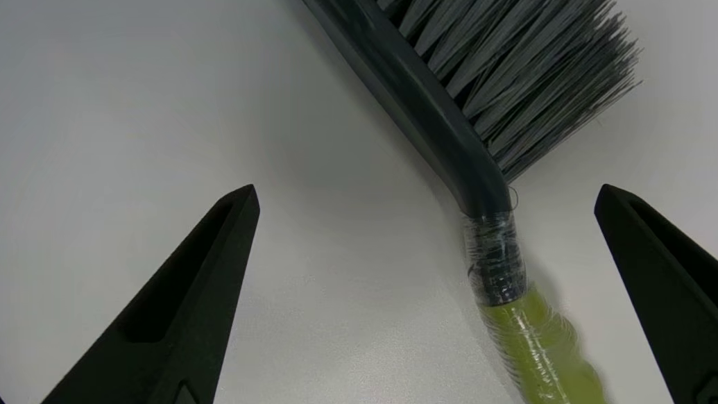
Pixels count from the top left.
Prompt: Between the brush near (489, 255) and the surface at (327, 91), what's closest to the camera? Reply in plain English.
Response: I'd say the brush near (489, 255).

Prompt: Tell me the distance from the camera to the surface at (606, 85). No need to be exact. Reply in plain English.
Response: Roughly 6 in from the viewpoint.

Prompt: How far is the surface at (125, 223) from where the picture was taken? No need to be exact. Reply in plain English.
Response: Around 7 in.

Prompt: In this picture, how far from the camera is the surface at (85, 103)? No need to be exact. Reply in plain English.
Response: Approximately 7 in.

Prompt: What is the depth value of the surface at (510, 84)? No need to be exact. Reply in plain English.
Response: Estimated at 5 in.

